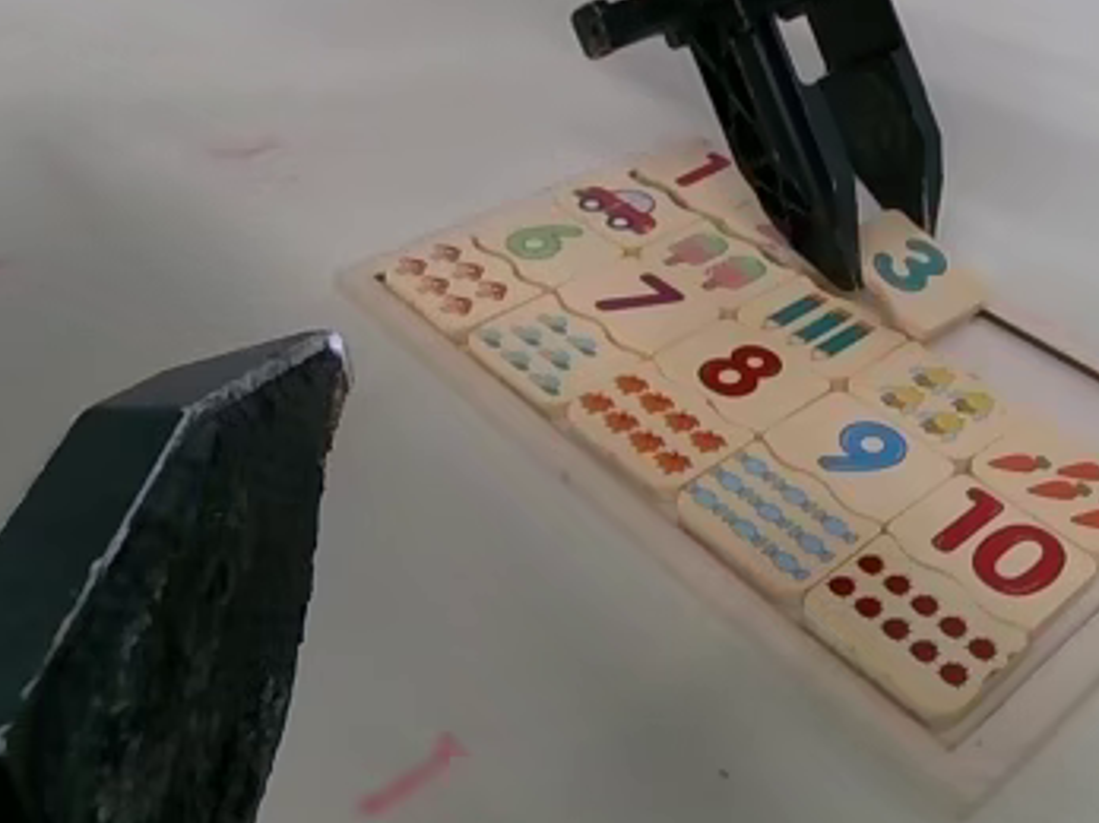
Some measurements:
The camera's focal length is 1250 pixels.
Q: To centre the tile at [888, 615] in the photo, should the camera be panned right or left?
A: right
Q: If only a small patch of counter is free, is the puzzle board at [901, 482] the better one to put there rather than the tile at [888, 615]?
A: no
Q: If a short strip of tape had to go all the way around its width, which is it less likely to reach around, the tile at [888, 615] or the puzzle board at [901, 482]?
A: the puzzle board
Q: To move the tile at [888, 615] farther from the frame's centre, would a left or right pan of the camera help?
A: left
Q: If you kept only the pixel columns with index below width / 2, would the puzzle board at [901, 482] still be visible?
A: no
